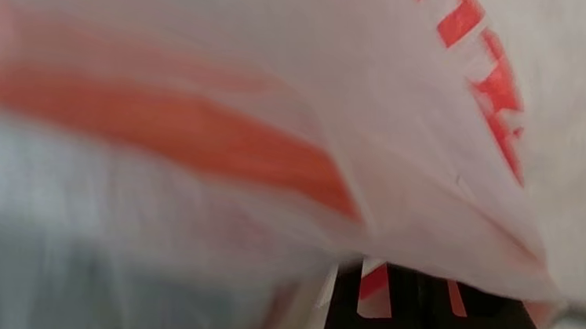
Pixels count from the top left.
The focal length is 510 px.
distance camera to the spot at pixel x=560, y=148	35.8 cm
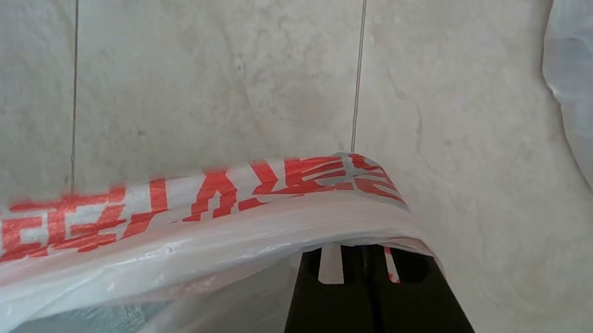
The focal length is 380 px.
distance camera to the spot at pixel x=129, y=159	42.4 cm
